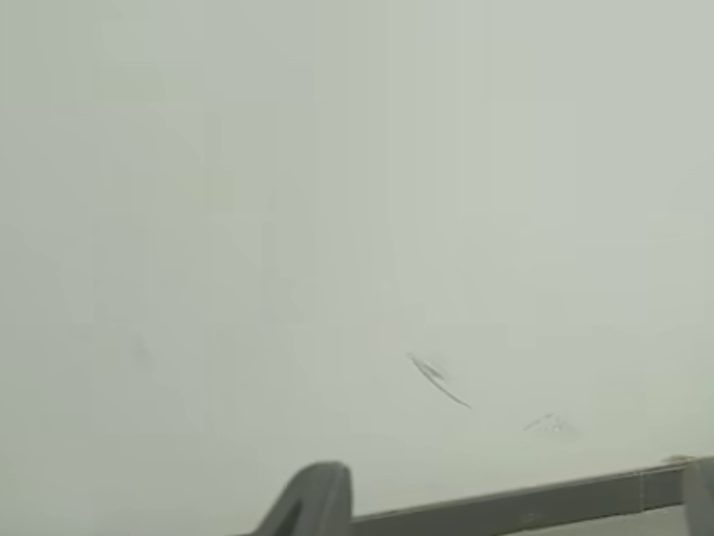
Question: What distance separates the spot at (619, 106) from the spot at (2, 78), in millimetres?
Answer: 366 mm

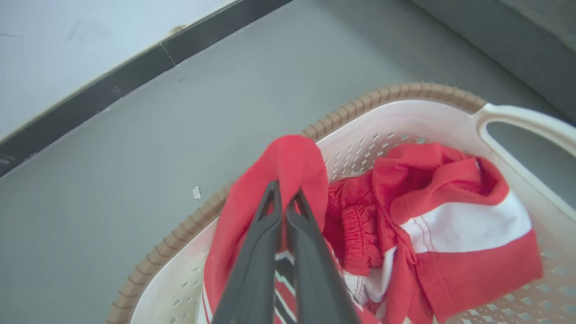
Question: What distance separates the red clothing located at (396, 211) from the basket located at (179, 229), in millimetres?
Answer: 148 mm

